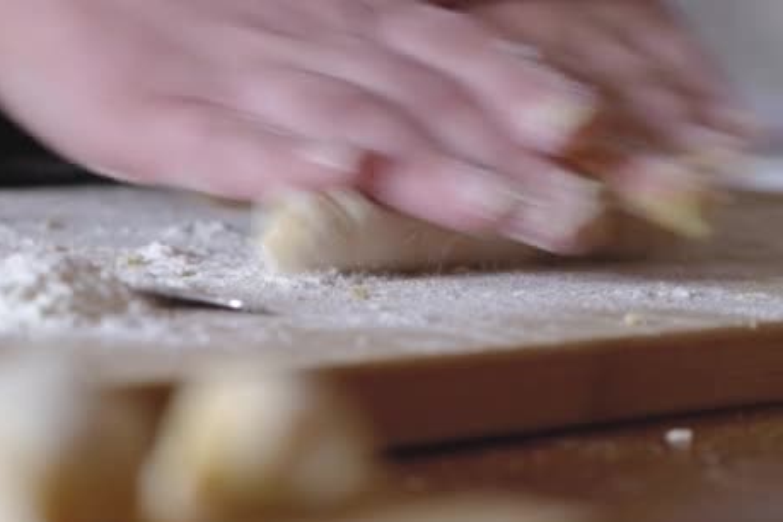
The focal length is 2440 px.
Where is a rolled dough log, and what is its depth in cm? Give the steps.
Pixel: (408, 239)
Edges: (258, 232), (671, 243)
Size in the image = √((671 − 258)² + (243 − 232)²) = 413 px
Actual size ≈ 10.9 cm
Distance from the camera = focal length × actual size / size in the image = 2440 × 10.9 / 413 = 64.4 cm
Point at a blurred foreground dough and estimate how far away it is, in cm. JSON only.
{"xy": [0, 463], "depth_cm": 40.9}
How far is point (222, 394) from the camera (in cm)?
42.9
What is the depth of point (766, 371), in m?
0.572
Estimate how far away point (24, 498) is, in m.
0.407
